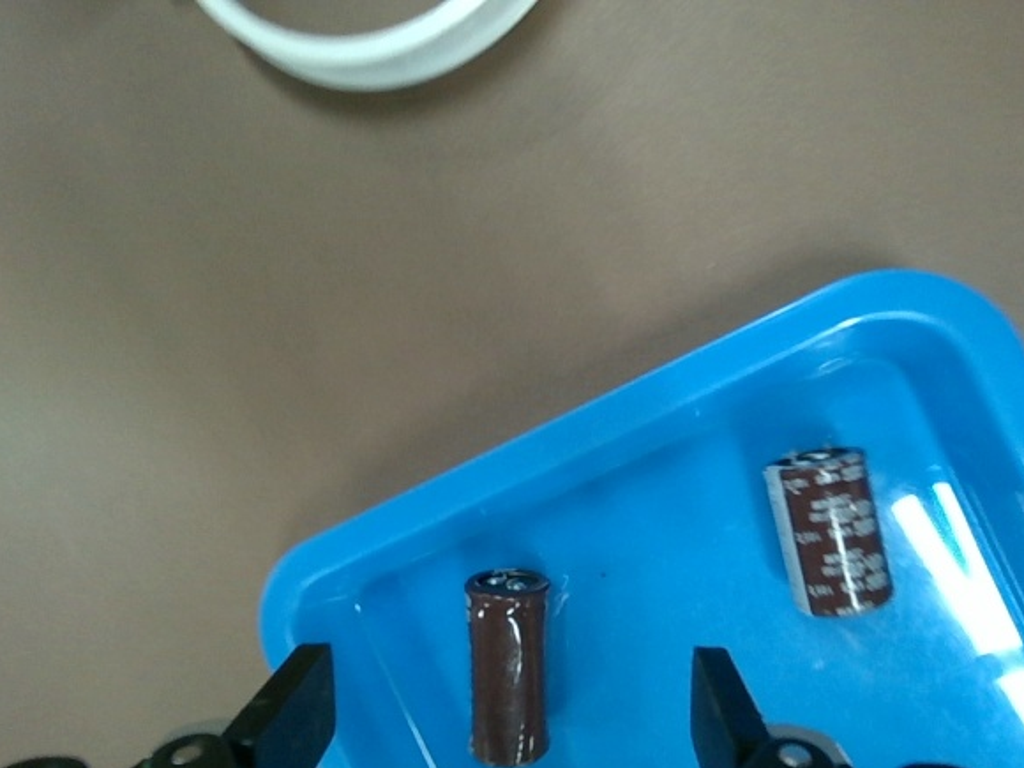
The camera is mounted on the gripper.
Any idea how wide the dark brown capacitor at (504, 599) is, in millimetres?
approx. 23 mm

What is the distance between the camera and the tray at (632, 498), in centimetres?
approx. 23.5 cm

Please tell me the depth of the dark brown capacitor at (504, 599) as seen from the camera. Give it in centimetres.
approx. 22.1 cm

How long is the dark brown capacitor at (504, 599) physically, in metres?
approx. 0.064 m

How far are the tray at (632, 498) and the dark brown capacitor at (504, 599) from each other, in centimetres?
approx. 5.5 cm

